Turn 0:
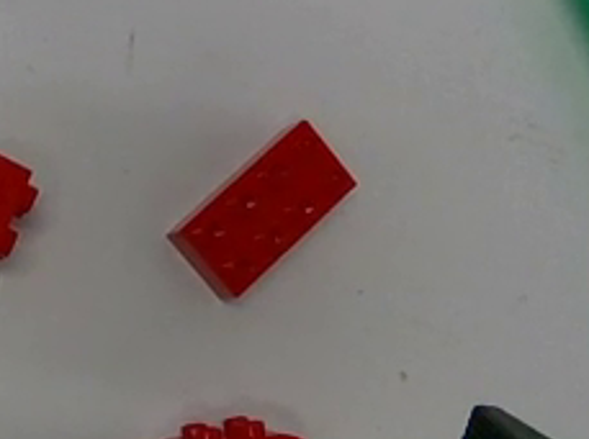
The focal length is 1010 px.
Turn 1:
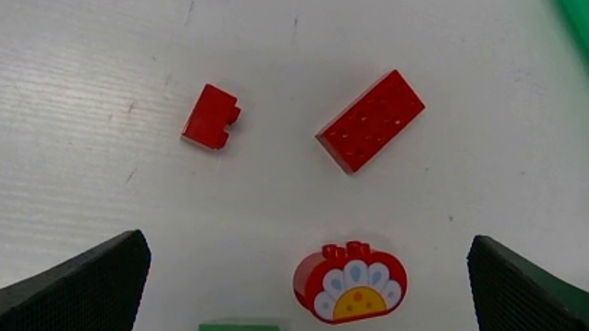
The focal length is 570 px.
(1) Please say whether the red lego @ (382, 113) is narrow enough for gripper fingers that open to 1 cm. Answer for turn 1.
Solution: no
